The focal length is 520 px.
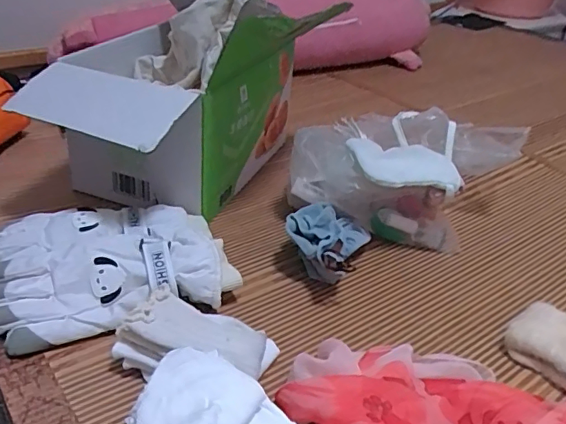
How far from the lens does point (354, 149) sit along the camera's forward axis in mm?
656

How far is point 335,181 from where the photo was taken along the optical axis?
63.5 centimetres

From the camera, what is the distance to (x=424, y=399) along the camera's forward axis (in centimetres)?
40.7

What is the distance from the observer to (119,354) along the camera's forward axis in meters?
0.445

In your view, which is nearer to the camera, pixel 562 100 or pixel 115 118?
pixel 115 118

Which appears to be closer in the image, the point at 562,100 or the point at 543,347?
the point at 543,347

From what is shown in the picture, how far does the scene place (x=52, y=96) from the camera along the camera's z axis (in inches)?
22.02

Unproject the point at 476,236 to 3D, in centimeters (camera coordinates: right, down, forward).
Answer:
(26.1, 3.4, 72.2)

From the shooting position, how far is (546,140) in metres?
0.983

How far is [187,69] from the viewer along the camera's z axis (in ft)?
2.416

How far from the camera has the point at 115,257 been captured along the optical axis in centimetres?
51.1

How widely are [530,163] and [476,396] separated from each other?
60.5 cm

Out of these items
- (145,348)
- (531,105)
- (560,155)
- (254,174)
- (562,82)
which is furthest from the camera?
(562,82)

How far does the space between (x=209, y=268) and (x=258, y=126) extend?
0.296 metres

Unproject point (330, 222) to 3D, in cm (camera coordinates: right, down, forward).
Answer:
(5.4, 1.2, 60.3)

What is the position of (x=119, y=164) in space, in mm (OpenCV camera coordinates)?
(-213, -61, 666)

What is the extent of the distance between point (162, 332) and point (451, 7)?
167.9 cm

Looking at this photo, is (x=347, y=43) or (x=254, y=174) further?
(x=347, y=43)

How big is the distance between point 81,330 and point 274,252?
0.256m

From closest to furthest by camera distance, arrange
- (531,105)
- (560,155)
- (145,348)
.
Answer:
(145,348) → (560,155) → (531,105)

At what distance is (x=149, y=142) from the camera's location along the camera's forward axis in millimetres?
511

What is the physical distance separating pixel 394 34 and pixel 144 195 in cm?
79.9

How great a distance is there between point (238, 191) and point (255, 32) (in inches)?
9.98
